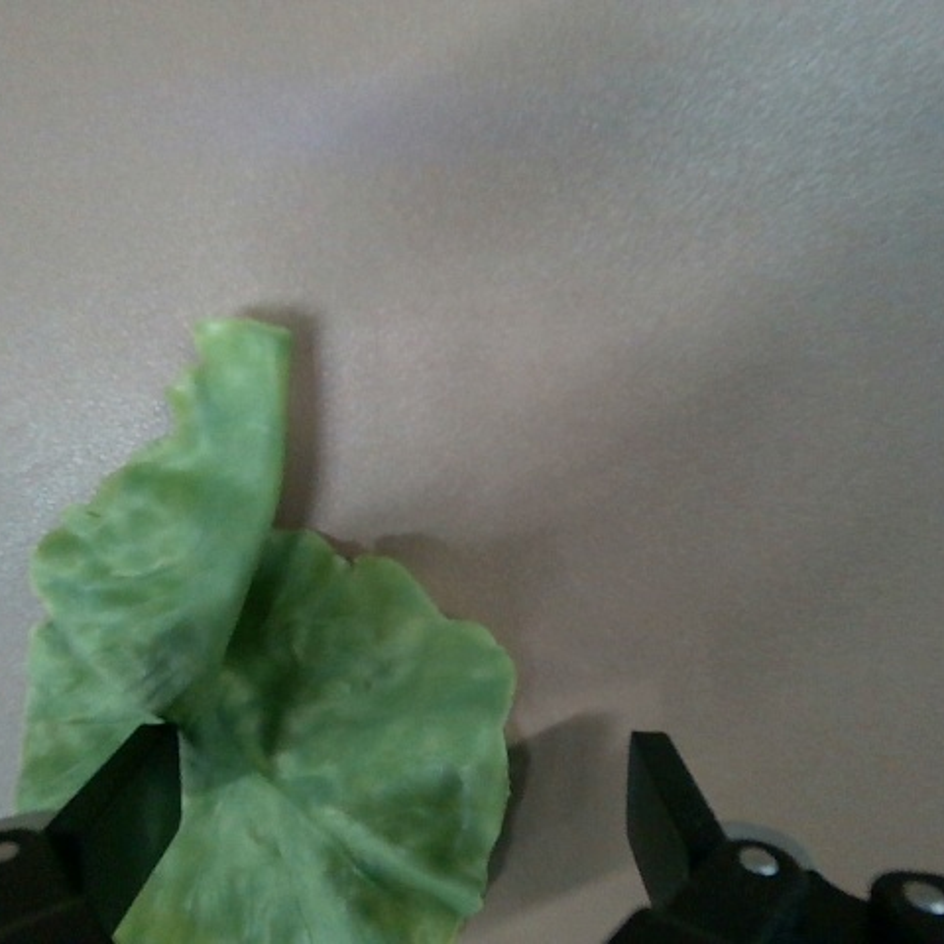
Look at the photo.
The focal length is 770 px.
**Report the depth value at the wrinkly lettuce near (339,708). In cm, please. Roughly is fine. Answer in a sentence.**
Judging by eye, the wrinkly lettuce is 15 cm from the camera.

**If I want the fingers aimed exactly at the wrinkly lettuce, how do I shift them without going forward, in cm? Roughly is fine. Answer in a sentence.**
The sideways and vertical offset from the gripper's axis to the wrinkly lettuce is 1 cm left and 2 cm up.

